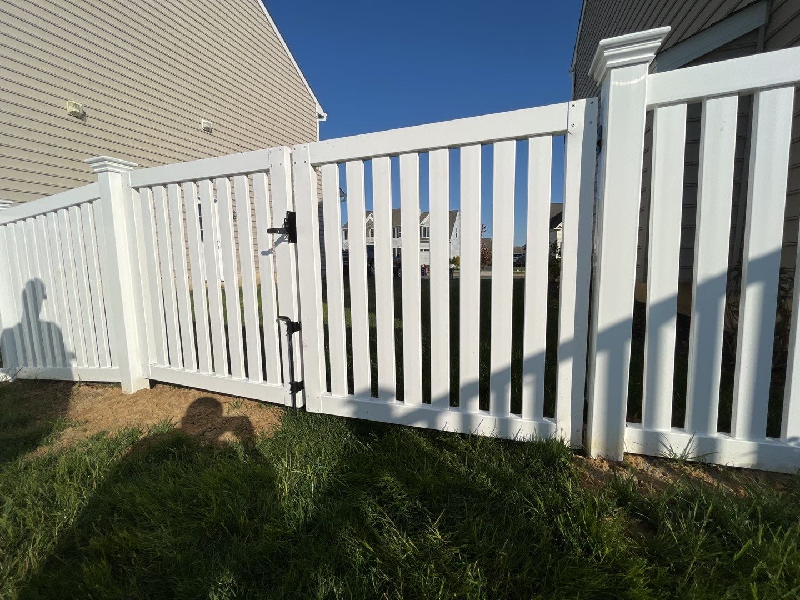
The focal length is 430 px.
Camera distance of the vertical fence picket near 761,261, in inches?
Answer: 45.2
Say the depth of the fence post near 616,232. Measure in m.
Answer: 1.218
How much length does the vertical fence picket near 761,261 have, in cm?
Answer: 93.3
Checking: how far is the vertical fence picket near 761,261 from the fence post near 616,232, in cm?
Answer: 36.6
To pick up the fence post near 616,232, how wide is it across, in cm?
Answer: 10.9
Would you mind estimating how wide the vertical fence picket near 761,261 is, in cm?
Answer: 8.9
